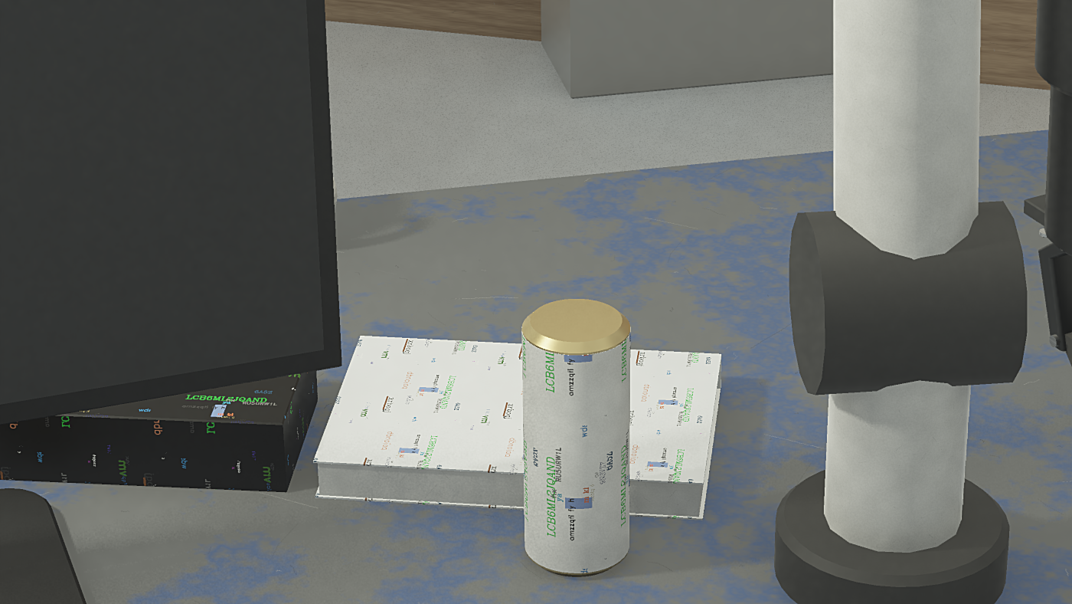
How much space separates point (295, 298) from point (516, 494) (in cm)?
17.1

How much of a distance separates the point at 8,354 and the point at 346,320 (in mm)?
344

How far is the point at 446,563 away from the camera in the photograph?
1.440 metres

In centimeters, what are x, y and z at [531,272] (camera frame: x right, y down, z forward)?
(-0.3, -1.8, 172.6)

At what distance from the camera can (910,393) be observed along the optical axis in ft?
4.395

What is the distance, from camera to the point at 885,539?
1.378 metres

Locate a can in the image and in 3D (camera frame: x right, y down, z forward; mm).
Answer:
(576, 436), at (20, 65, 1385)

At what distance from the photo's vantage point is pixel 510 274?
1.723m

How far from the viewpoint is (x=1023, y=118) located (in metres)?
3.975

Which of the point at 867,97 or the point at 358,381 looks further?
the point at 358,381

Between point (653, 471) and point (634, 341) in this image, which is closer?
point (653, 471)

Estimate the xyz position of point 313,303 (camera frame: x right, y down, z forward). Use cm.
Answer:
(-11.0, 0.1, 140.2)

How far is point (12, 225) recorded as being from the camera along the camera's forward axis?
1.331 m

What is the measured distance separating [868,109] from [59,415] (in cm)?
47.0

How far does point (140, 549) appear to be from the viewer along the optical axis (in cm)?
145.5

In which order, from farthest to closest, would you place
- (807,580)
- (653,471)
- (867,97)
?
(653,471) → (807,580) → (867,97)

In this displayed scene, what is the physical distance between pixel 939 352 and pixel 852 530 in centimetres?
11.3

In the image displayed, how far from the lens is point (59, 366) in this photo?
4.498 feet
